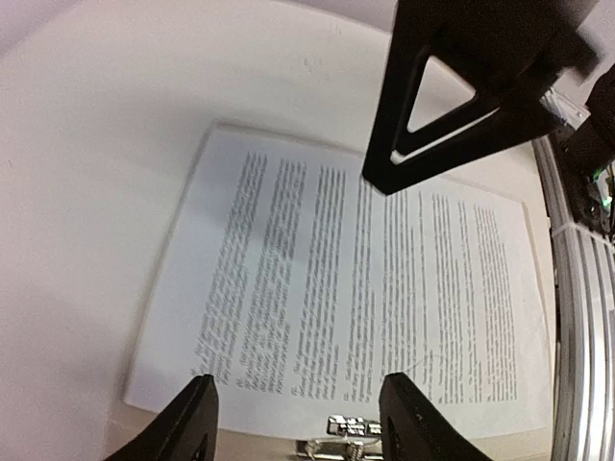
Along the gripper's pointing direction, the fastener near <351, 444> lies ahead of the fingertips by 2.4 cm.
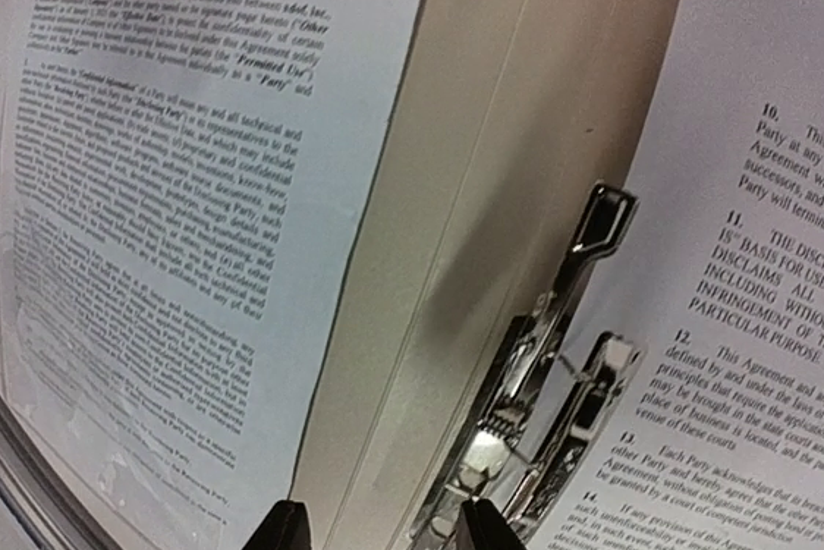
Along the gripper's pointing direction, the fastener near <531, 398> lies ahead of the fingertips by 3.3 cm.
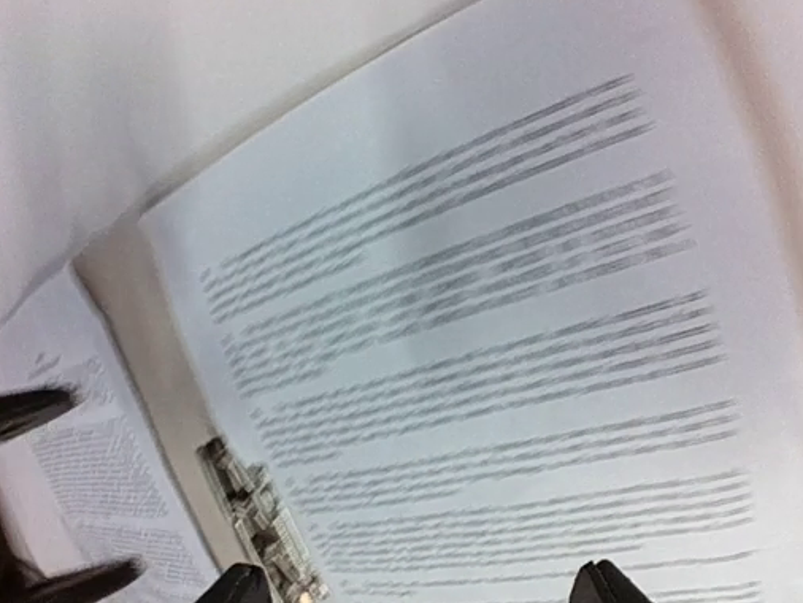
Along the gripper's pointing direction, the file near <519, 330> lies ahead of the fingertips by 7.0 cm.
